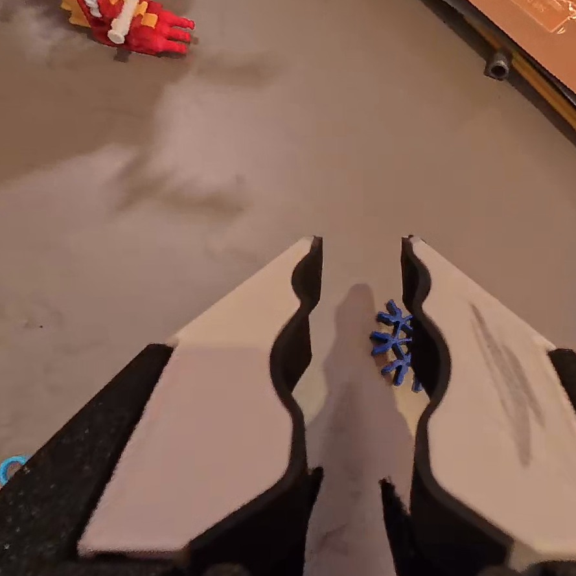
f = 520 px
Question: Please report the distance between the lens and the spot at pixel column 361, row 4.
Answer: 243 mm.

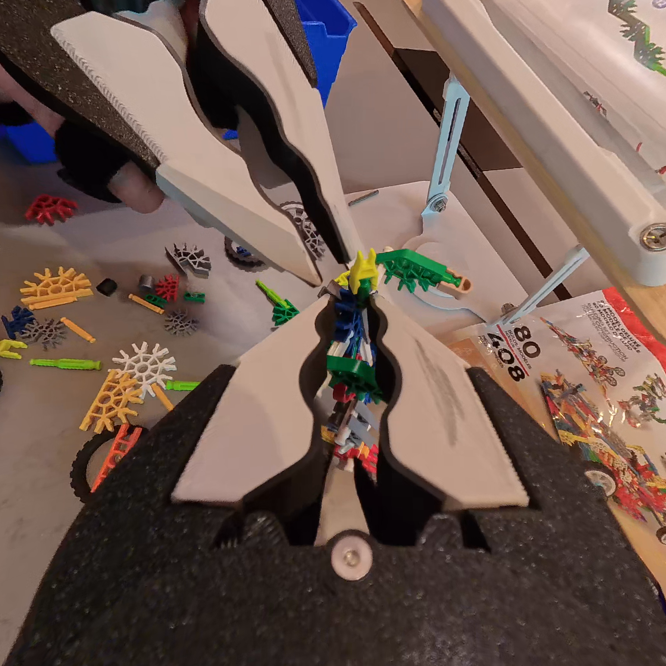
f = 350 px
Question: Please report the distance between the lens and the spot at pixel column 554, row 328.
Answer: 330 mm.

